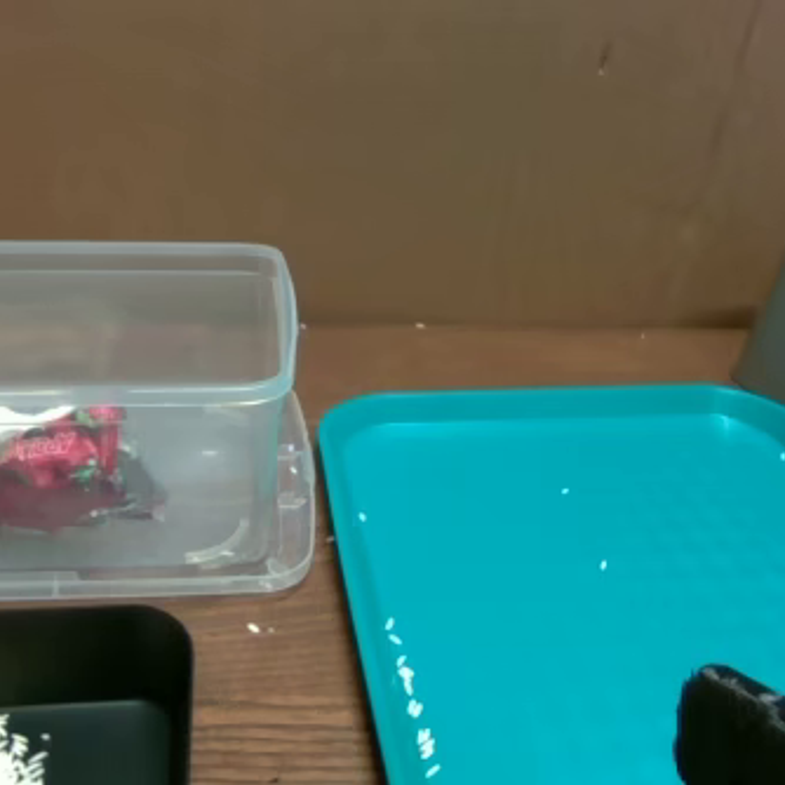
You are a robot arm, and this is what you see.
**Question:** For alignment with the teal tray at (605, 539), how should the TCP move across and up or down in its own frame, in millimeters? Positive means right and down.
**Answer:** (141, 146)

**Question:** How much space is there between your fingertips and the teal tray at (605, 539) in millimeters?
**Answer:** 318

